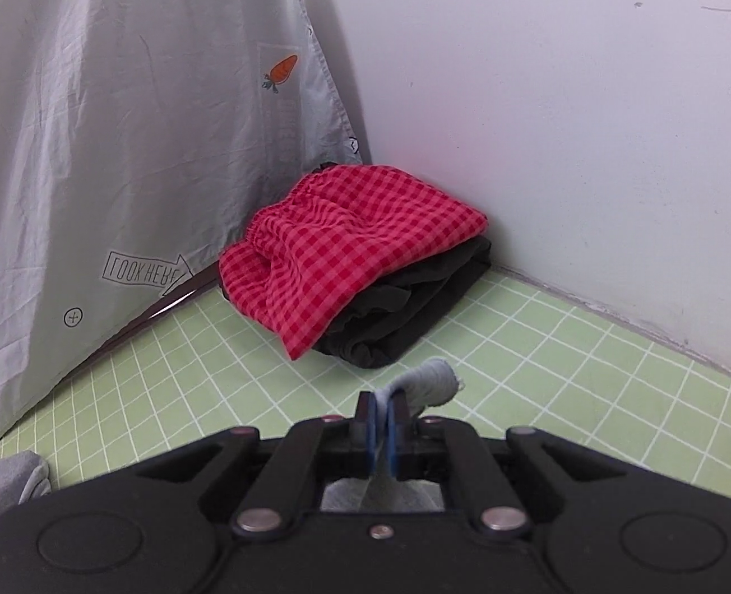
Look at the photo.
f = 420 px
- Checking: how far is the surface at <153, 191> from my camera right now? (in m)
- That's 0.481 metres.
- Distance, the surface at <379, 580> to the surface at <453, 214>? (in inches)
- Approximately 15.5 inches.
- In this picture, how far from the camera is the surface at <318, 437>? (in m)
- Maybe 0.089 metres.
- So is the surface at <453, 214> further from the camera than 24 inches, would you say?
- Nope
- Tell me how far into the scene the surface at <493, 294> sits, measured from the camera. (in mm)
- Estimated at 449 millimetres.
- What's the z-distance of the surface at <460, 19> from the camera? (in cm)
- Depth: 33.9 centimetres.
